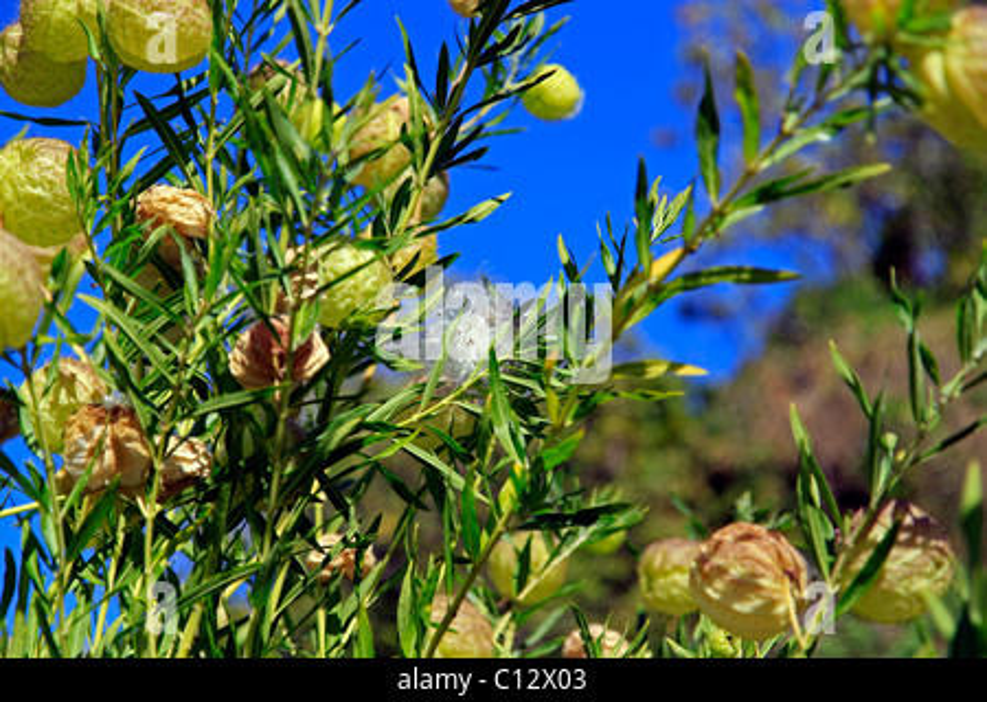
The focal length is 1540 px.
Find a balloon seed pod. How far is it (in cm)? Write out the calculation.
Pixel: (749, 580)
Edge pixels: (702, 542), (790, 619)
Apparent size = √((790 - 702)² + (619 - 542)²) = 117 px
Physical size ≈ 6.1 cm
Distance from the camera = focal length · physical size / apparent size = 1540 · 6.1 / 117 = 80.3 cm
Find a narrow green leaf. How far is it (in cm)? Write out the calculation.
Pixel: (709, 137)
Edge pixels: (707, 62), (713, 200)
Apparent size = √((713 - 707)² + (200 - 62)²) = 138 px
Physical size ≈ 6.5 cm
Distance from the camera = focal length · physical size / apparent size = 1540 · 6.5 / 138 = 72.5 cm
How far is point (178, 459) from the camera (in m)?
0.896
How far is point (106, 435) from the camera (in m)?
0.850
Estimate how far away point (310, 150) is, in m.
0.783
